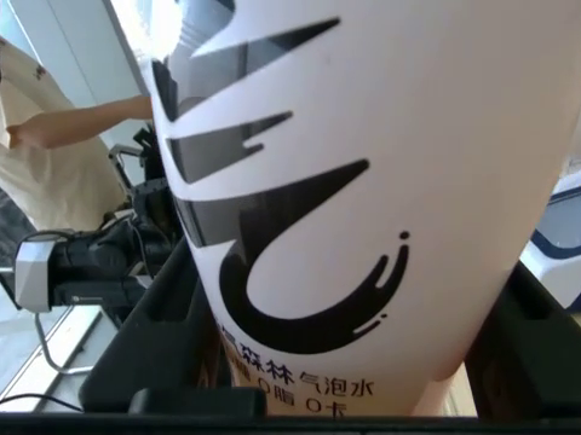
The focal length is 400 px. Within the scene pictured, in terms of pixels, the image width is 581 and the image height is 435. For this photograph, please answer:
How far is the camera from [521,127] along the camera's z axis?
0.176ft

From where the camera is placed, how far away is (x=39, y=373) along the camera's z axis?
1.567 metres

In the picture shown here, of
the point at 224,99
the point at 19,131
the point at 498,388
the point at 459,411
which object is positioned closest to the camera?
the point at 224,99

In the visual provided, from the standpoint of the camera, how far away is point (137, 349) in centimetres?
7.4

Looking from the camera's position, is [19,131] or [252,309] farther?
[19,131]

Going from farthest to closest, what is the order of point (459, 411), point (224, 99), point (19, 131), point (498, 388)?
point (19, 131), point (459, 411), point (498, 388), point (224, 99)

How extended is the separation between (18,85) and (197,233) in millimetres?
1384

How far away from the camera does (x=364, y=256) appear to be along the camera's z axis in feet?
0.204

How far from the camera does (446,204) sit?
0.058 m

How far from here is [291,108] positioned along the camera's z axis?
0.052m

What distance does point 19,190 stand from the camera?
46.88 inches

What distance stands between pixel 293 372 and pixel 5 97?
129.8cm

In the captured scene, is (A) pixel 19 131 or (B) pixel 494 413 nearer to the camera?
(B) pixel 494 413

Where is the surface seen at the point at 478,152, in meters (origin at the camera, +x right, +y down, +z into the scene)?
(0.026, -0.009, 0.054)

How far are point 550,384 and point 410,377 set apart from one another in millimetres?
24

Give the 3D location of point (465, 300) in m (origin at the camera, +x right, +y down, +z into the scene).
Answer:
(0.031, 0.015, 0.070)

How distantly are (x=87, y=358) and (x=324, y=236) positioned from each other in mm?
1860

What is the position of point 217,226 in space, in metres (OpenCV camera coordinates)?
(-0.012, 0.001, 0.065)

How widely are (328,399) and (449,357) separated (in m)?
0.026

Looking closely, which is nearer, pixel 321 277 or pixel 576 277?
pixel 321 277

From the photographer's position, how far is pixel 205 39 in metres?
0.052

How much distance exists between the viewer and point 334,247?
0.061 meters

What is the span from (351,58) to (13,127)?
4.274 feet
